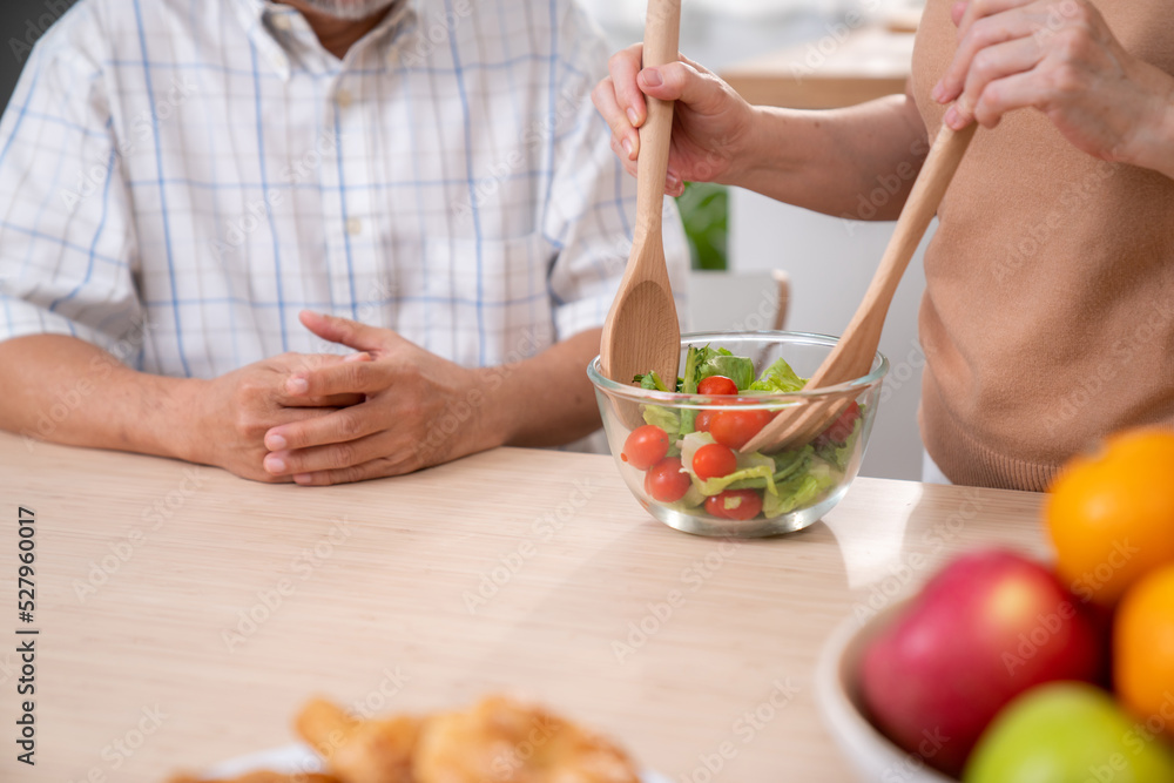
(1) Would a 300 mm slot accommodate the clear glass bowl located at [791, 466] widthwise? Answer yes or no.
Solution: Yes
(2) what's the real distance the clear glass bowl located at [791, 466] to the wooden serving utensil located at [871, 304]
Give it in mm. Just the number.
Solution: 121
